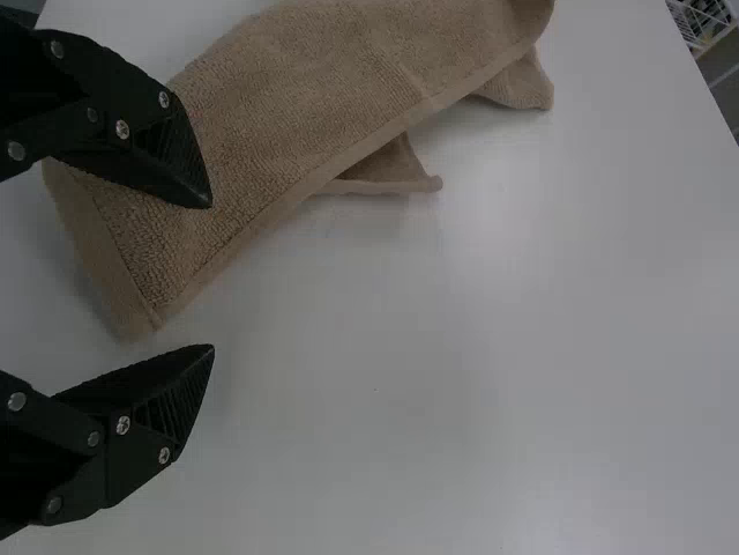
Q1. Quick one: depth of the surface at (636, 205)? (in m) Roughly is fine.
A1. Roughly 0.36 metres.

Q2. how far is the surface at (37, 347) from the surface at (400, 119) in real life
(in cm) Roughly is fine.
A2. Straight line: 21 centimetres.

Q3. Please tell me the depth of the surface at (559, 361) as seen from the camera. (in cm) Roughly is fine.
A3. The surface at (559, 361) sits about 26 centimetres away.

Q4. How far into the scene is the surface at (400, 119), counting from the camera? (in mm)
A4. Around 262 millimetres.

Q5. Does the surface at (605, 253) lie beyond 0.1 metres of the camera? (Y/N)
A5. Y

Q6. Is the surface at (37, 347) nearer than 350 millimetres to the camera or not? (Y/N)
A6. Y

